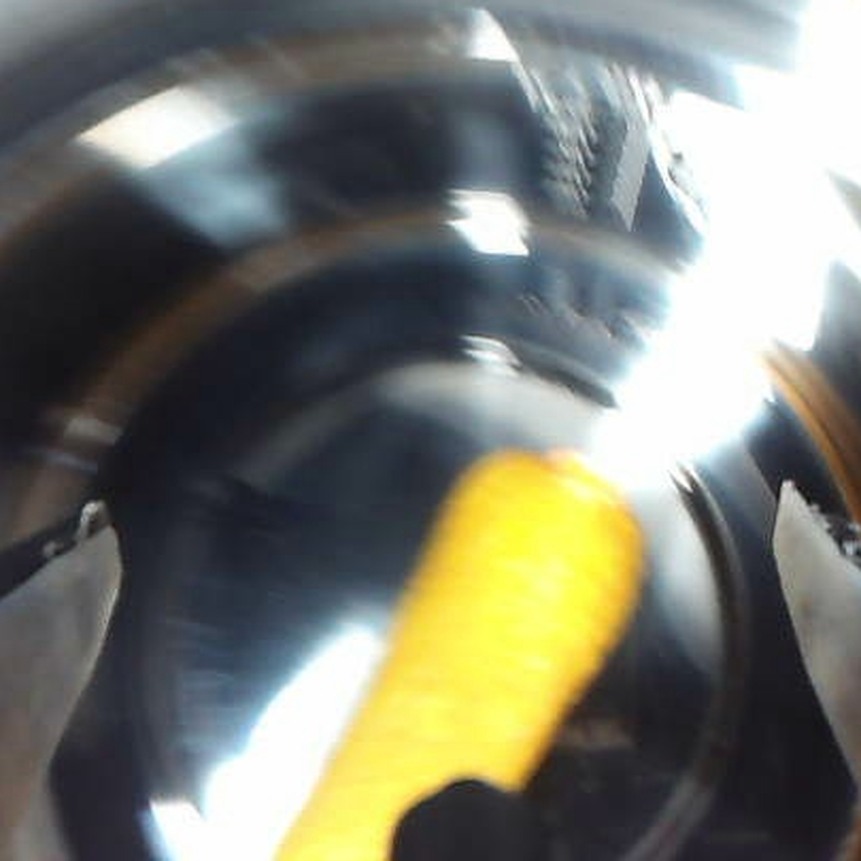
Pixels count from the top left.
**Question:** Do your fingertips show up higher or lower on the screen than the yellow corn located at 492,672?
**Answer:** higher

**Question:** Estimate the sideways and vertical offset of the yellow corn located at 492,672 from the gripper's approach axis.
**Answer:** right 0.7 cm and down 4.4 cm

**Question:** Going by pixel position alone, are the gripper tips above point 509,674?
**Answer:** yes

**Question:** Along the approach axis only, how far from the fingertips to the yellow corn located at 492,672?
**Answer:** 2.4 cm

